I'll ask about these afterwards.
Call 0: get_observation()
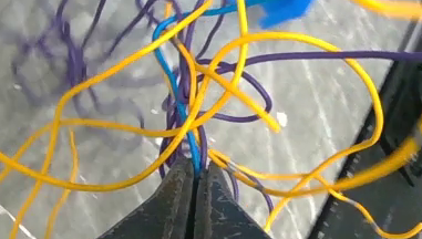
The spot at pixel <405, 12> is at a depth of 50 centimeters.
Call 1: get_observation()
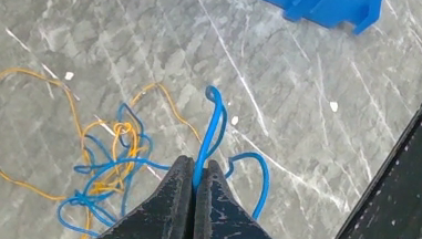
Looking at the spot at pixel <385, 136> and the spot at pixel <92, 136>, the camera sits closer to the spot at pixel <92, 136>.
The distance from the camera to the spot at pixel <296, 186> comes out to 42 centimeters.
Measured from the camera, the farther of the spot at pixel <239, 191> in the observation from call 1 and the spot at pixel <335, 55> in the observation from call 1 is the spot at pixel <335, 55> in the observation from call 1.
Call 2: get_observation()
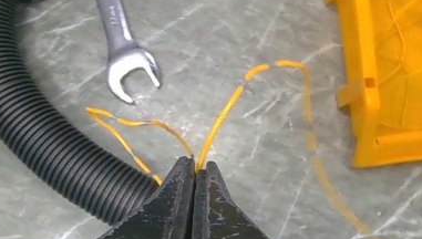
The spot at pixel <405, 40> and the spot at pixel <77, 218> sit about 31 centimeters from each other.
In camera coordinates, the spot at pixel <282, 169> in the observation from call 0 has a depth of 33 centimeters.
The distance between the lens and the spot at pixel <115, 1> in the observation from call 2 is 40 centimeters.
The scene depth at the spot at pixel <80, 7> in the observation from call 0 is 25 centimeters.
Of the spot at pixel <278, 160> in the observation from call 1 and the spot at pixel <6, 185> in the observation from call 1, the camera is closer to the spot at pixel <6, 185> in the observation from call 1.
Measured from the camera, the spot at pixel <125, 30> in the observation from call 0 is 27 centimeters away.
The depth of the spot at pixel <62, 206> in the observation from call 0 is 23 centimeters.
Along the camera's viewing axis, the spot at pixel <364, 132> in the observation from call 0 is 41 centimeters out.
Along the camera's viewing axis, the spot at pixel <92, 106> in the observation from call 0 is 25 centimeters out.
